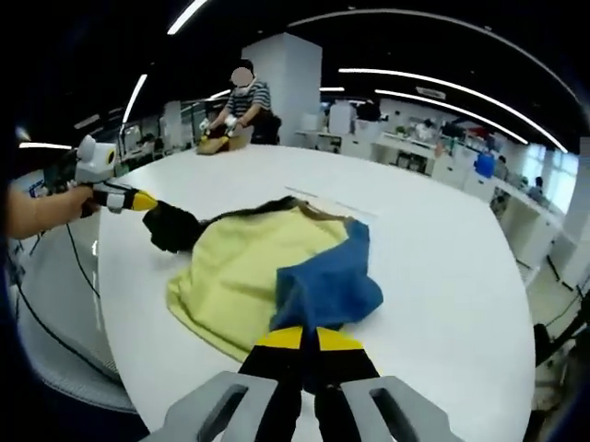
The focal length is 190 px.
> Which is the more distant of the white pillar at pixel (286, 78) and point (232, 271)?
The white pillar at pixel (286, 78).
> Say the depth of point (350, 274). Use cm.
25.0 centimetres.
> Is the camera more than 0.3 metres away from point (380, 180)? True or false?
True.
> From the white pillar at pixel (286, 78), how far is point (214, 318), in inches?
119.6 inches.
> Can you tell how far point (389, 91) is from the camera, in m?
4.235 metres.
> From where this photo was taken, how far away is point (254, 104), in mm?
1266 millimetres.
